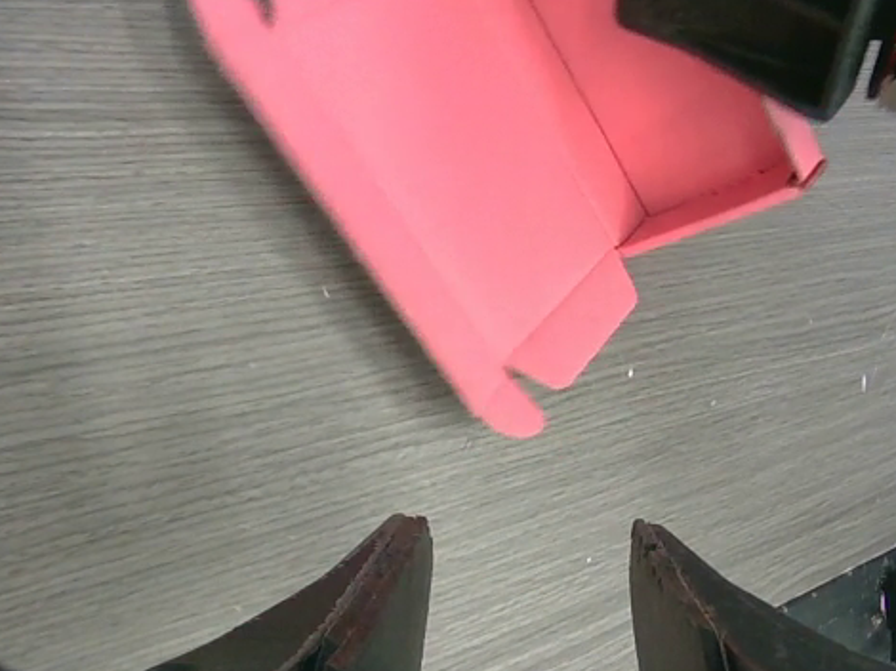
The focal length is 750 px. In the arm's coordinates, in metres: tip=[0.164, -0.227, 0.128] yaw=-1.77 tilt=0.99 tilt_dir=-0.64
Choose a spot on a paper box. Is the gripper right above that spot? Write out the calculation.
Paper box: pixel (498, 143)
Where the gripper would land: (339, 493)
Offset right in the image ≈ 0.052 m
Offset up in the image ≈ 0.121 m
Image right, in the arm's axes = (cos(yaw), sin(yaw)) = (cos(-1.77), sin(-1.77)) = (-0.198, -0.980)
Image up, in the arm's axes = (-sin(yaw), cos(yaw)) = (0.980, -0.198)
Move = offset right × image right + offset up × image up = 0.052 × (-0.198, -0.980) + 0.121 × (0.980, -0.198) = (0.108, -0.075) m
Goal = tip + move = (0.164, -0.227) + (0.108, -0.075) = (0.272, -0.302) m
Distance to move = √(0.108² + (-0.075)²) = 0.131 m
Lined up (within 0.02 m)? 0.131 ≥ 0.02, so no
